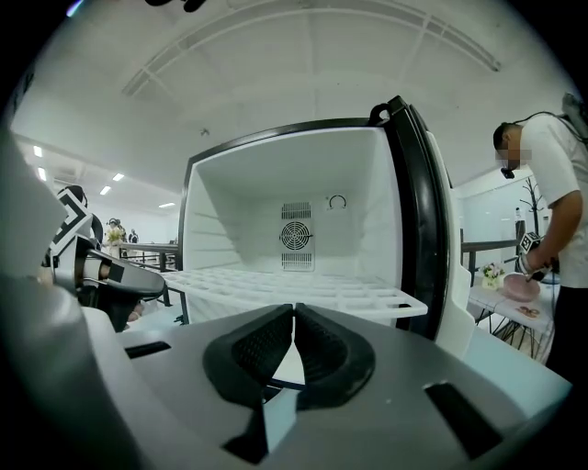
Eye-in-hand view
Is the camera more than 6 in away from the spot at (x=213, y=161)? Reply YES or NO.

YES

Tell me how far it is between the spot at (x=262, y=251) and the open fridge near (x=234, y=197). I need it in inches. Reply in plain English.

In the real scene, the spot at (x=262, y=251) and the open fridge near (x=234, y=197) are separated by 7 in, point to point.

